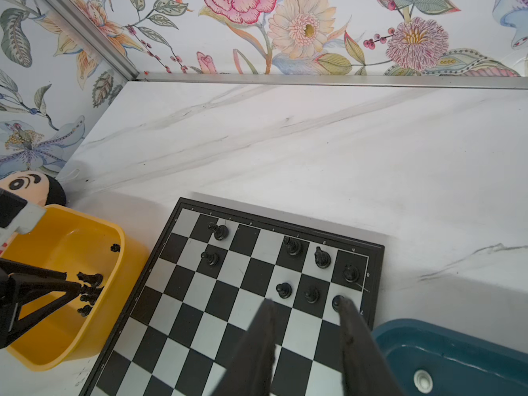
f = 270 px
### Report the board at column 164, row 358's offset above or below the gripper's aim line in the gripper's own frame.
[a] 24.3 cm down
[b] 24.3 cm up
[a] 24.3 cm down

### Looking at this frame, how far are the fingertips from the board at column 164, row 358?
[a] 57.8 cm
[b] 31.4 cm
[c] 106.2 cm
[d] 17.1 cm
[b] 31.4 cm

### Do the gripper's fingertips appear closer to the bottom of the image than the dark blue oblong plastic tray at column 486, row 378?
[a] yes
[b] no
[b] no

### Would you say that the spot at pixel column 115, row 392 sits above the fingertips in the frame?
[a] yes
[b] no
[b] no

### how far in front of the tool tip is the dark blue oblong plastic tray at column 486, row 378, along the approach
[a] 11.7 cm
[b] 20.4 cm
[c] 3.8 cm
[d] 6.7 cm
[d] 6.7 cm

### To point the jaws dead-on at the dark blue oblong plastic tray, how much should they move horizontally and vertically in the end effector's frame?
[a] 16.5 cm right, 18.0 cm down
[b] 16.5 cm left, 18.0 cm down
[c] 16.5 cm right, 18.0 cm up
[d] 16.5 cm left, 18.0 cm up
[a] 16.5 cm right, 18.0 cm down

